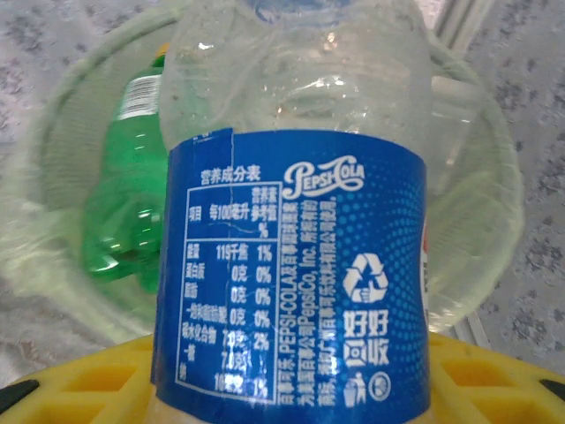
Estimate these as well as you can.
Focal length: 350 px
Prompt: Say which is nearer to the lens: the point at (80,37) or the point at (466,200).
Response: The point at (466,200) is nearer.

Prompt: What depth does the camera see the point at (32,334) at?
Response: Looks like 39.3 centimeters.

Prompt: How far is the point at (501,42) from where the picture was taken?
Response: About 39.7 centimeters from the camera.

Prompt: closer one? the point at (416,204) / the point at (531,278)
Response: The point at (416,204) is closest.

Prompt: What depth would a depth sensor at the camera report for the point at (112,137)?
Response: 16.2 centimeters from the camera.

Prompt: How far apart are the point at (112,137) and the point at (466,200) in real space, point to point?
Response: Approximately 18.5 centimeters.

